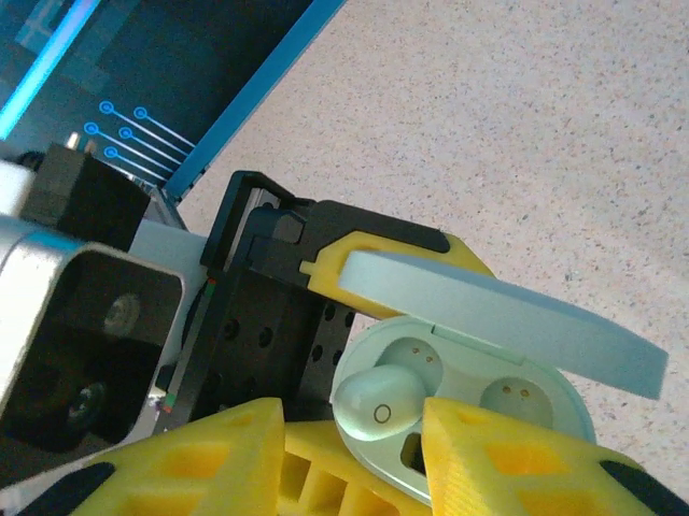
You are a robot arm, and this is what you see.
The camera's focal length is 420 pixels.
By how much does the camera's distance to the spot at (337, 108) exceed its distance to the spot at (211, 244)?
A) 8.1 in
B) 15.1 in
B
distance camera the spot at (496, 218)
A) 21.5 in
B) 30.6 in
C) 43.5 in
D) 15.1 in
D
Estimate the camera's range to the spot at (501, 26).
A) 27.0 in
B) 10.9 in
C) 42.6 in
D) 17.2 in
D
For the spot at (144, 158) and the spot at (240, 391), whose distance to the camera is larger?
A) the spot at (240, 391)
B) the spot at (144, 158)
B
